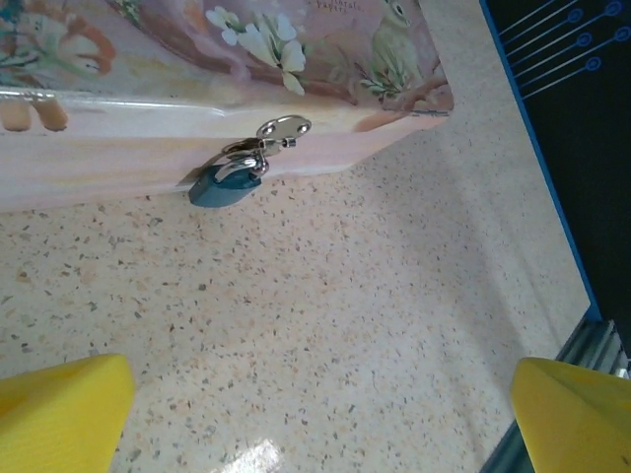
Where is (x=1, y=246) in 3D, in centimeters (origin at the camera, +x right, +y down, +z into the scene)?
(-11.2, 0.4, 13.5)

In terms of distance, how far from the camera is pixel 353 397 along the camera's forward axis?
0.724 feet

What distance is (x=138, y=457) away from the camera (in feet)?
0.478

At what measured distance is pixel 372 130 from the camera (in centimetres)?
17.5

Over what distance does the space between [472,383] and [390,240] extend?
13.5 cm

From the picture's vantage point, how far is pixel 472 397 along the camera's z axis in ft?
0.973

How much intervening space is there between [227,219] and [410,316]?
0.151 meters

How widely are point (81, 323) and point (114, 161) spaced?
2.65 inches

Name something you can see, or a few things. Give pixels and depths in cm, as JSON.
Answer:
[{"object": "padlock", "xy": [225, 185], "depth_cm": 15.8}, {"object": "shiny silver clasp", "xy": [281, 128], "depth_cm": 13.2}]

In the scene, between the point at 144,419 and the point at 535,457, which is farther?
the point at 144,419

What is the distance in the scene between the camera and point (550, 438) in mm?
79

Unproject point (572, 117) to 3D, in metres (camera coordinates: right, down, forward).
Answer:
(0.381, -0.175, 0.563)

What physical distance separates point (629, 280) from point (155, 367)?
25.67 inches

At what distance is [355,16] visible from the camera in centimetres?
16.7

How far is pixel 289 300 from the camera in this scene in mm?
210

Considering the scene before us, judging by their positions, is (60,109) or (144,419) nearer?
(60,109)

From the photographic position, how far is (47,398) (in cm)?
6.9

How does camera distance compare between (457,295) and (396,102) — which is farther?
(457,295)
